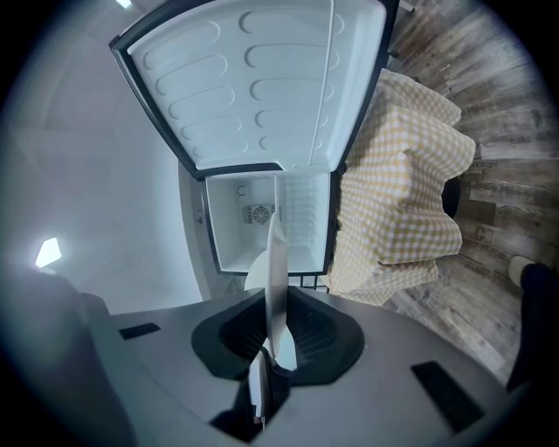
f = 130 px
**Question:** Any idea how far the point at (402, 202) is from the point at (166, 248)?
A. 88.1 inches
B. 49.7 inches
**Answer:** A

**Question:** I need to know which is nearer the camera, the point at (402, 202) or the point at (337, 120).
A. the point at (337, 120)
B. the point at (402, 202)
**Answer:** B

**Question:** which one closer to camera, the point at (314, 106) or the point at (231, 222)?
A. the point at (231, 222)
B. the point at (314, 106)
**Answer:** B

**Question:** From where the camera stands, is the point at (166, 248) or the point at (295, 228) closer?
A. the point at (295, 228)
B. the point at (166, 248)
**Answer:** A

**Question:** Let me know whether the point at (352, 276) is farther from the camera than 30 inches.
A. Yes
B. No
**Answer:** B

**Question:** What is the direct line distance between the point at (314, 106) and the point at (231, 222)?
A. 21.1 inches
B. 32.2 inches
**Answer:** A

